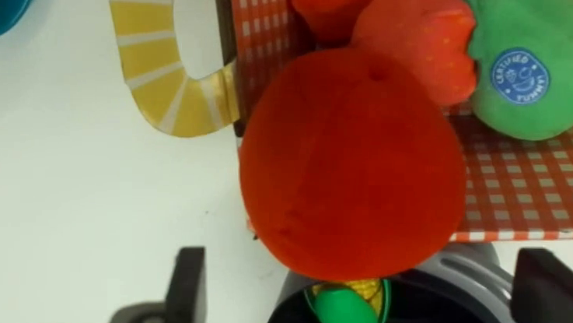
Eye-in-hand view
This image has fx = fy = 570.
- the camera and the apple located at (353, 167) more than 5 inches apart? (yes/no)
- Yes.
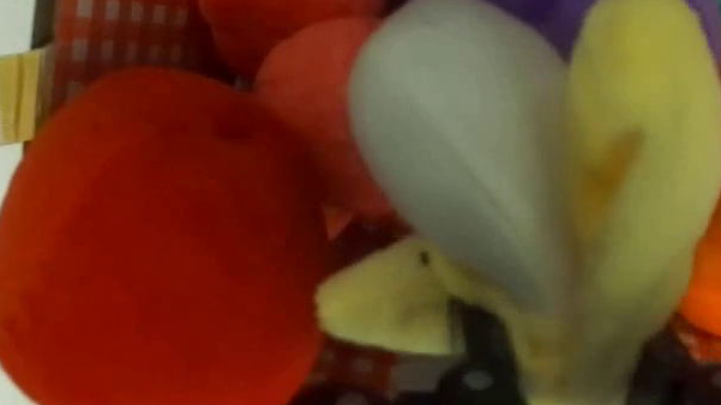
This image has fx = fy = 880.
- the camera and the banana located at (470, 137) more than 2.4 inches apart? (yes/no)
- Yes.
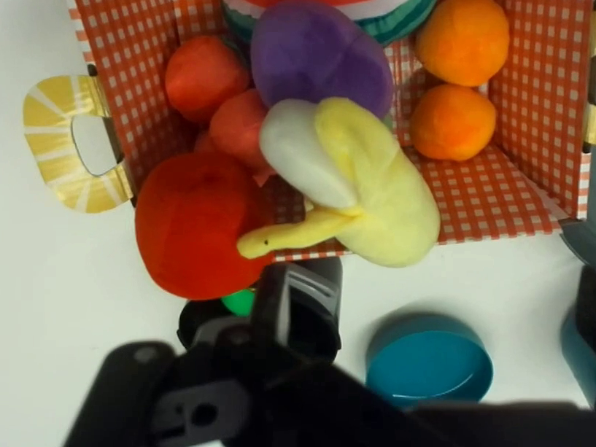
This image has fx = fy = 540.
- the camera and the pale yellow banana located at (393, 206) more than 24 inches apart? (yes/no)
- No.
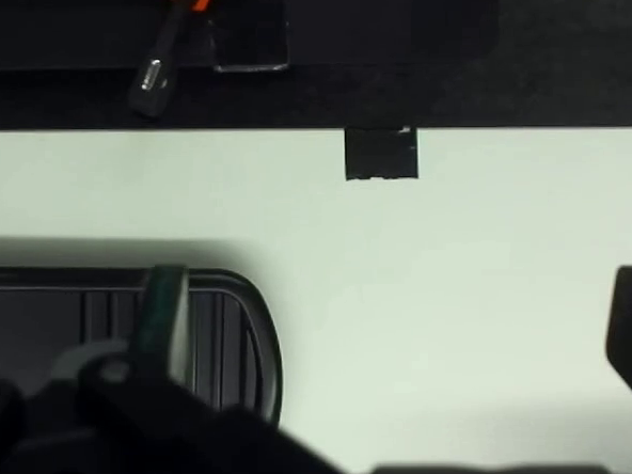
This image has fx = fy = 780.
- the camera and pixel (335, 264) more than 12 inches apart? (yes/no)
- Yes.
